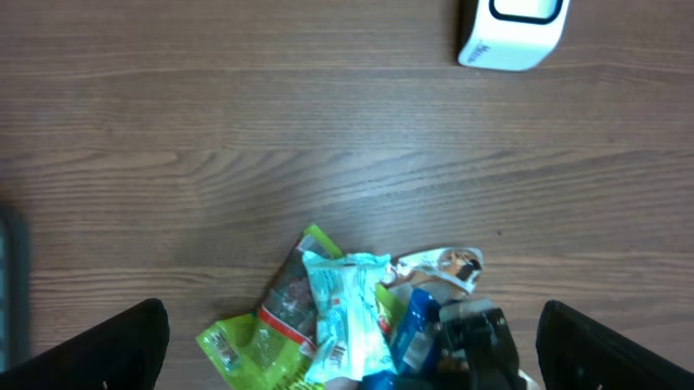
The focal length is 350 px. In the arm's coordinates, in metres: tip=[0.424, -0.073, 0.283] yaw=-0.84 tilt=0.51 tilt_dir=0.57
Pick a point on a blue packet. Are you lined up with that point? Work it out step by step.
Blue packet: at (415, 351)
Going straight down, the gripper lands at: (323, 240)
Error right in the picture ≈ 0.090 m
Error up in the picture ≈ -0.103 m
Picture right, in the arm's axes = (cos(yaw), sin(yaw)) = (cos(-0.84), sin(-0.84)) = (0.667, -0.745)
Picture up, in the arm's axes = (-sin(yaw), cos(yaw)) = (0.745, 0.667)
Move = error right × picture right + error up × picture up = 0.090 × (0.667, -0.745) + (-0.103) × (0.745, 0.667) = (-0.017, -0.136) m
Target = tip + move = (0.424, -0.073) + (-0.017, -0.136) = (0.407, -0.209) m
Distance to move = √((-0.017)² + (-0.136)²) = 0.137 m
Lined up (within 0.02 m)? 0.137 ≥ 0.02, so no
